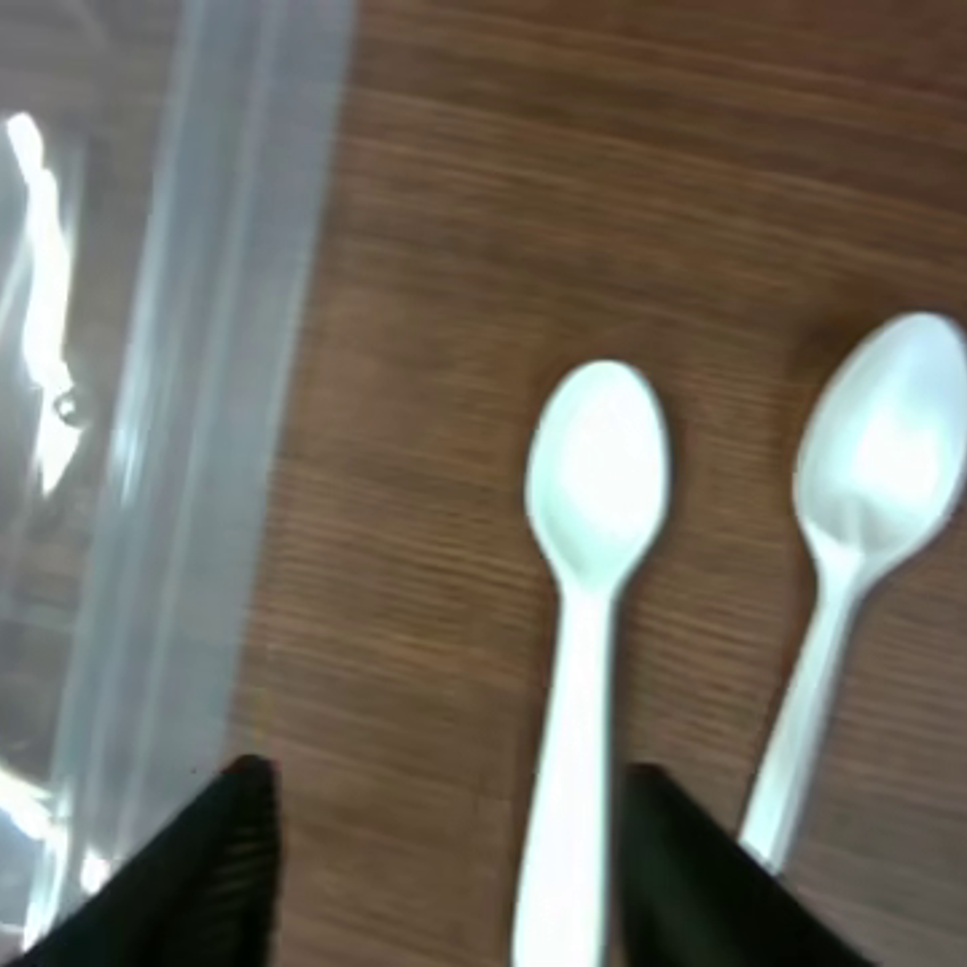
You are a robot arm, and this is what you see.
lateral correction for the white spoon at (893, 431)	Right
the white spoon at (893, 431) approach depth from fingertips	11.5 cm
